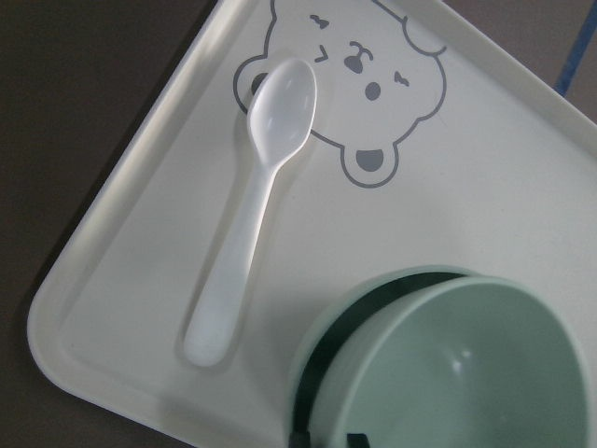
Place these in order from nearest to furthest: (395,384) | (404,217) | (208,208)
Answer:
1. (395,384)
2. (208,208)
3. (404,217)

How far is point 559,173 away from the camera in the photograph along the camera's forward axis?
276 mm

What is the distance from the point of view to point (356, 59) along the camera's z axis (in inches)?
9.46

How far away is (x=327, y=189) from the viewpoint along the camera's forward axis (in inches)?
9.31

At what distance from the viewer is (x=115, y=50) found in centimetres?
21.0

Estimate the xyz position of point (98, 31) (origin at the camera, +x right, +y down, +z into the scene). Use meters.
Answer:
(-0.096, -0.094, 0.208)

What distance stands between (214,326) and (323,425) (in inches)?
3.43

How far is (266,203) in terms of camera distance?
222 mm

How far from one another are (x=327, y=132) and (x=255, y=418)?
157 millimetres

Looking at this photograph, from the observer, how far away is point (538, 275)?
272mm

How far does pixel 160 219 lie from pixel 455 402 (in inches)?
6.57

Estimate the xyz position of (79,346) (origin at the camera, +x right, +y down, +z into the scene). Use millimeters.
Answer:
(-104, 57, 205)

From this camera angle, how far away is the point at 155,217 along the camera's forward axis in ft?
0.700

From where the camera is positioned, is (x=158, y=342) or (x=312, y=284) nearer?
(x=158, y=342)

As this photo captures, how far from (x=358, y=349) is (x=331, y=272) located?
0.250ft

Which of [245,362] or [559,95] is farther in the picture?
[559,95]

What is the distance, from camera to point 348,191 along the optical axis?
9.43 inches

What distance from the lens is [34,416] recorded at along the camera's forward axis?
201 millimetres

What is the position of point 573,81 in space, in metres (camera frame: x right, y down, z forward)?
(0.177, -0.094, 0.279)

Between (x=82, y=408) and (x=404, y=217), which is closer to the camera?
(x=82, y=408)

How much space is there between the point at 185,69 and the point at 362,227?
12.3cm

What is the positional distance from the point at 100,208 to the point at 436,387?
178 mm

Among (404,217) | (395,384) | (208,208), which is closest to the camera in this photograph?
(395,384)
